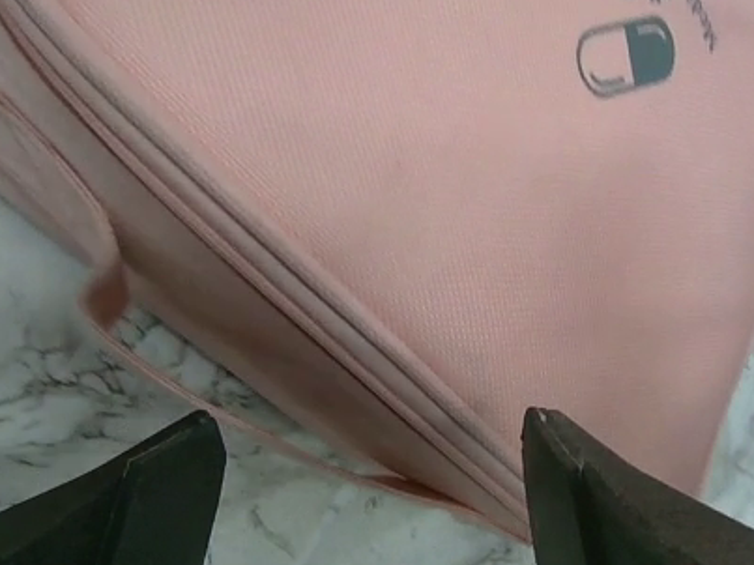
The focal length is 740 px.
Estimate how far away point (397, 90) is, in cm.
15.2
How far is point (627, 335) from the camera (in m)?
0.199
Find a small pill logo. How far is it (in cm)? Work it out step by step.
Pixel: (625, 57)
Edges: (618, 23), (634, 88)
Span in the image = √((634 - 618)² + (88 - 23)²) = 67 px
True span ≈ 1.7 cm
Depth = focal length · true span / span in the image = 740 · 1.7 / 67 = 18.8 cm
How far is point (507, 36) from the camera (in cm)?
16.8
